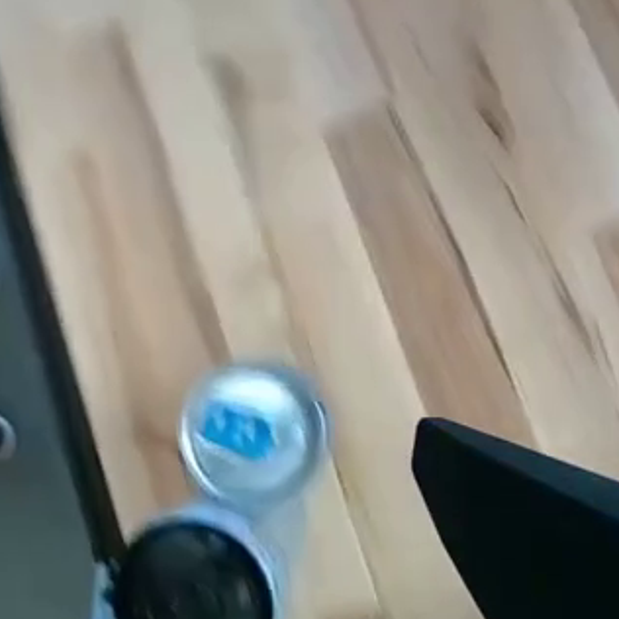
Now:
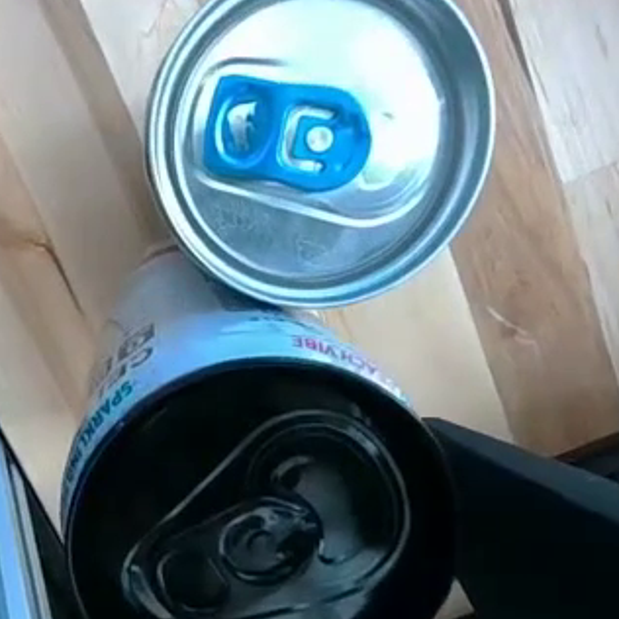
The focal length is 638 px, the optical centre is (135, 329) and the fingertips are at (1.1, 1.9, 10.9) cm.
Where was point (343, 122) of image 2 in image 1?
[259, 428]
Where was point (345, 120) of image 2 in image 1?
[261, 427]
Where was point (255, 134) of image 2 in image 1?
[223, 427]
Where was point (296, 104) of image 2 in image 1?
[241, 418]
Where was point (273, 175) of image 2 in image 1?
[229, 445]
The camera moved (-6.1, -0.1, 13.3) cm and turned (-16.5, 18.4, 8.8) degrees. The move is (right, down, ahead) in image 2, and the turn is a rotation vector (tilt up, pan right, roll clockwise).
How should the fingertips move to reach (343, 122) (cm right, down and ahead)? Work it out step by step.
Match in image 1: (259, 428)
Lens distortion: small
With the camera's turn undone = (259, 428) rotated by (16.5, -18.4, -8.8) degrees = (51, 238)
Shift in x = 51 − 343 = -292 px
Pixels from centre = 51 − 135 = -84 px
Depth = (focal length × move right − pixels from centre × move ahead) ÷ shift = (638 × (-6.1) − (-84) × 13.3) ÷ (-292) = (-3891.8 − (-1117.2)) ÷ (-292) = -2774.6 ÷ (-292) = 9.5 cm
Right of the camera = (x − centre x) × depth ÷ focal length = (343 − 135) × 9.5 ÷ 638 = 3.1 cm
Down from the camera = (y − centre y) × depth ÷ focal length = (122 − 329) × 9.5 ÷ 638 = -3.1 cm
Offset = (right, down, depth) − fingertips = (3.1, -3.1, 9.5) − (1.1, 1.9, 10.9) = (2.0, -5.0, -1.4) cm
If I closed now, would that point be between the fingertips? no
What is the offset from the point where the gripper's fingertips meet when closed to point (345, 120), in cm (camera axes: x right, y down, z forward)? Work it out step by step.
Match in image 1: (261, 427)
Lens distortion: small
With the camera's turn undone = (261, 427) rotated by (16.5, -18.4, -8.8) degrees = (53, 237)
Shift in x = 53 − 345 = -292 px
Pixels from centre = 53 − 135 = -82 px
Depth = (focal length × move right − pixels from centre × move ahead) ÷ shift = (638 × (-6.1) − (-82) × 13.3) ÷ (-292) = (-3891.8 − (-1090.6)) ÷ (-292) = -2801.2 ÷ (-292) = 9.6 cm
Right of the camera = (x − centre x) × depth ÷ focal length = (345 − 135) × 9.6 ÷ 638 = 3.2 cm
Down from the camera = (y − centre y) × depth ÷ focal length = (120 − 329) × 9.6 ÷ 638 = -3.1 cm
Offset = (right, down, depth) − fingertips = (3.2, -3.1, 9.6) − (1.1, 1.9, 10.9) = (2.1, -5.0, -1.3) cm
If I closed now, would that point be between the fingertips? no
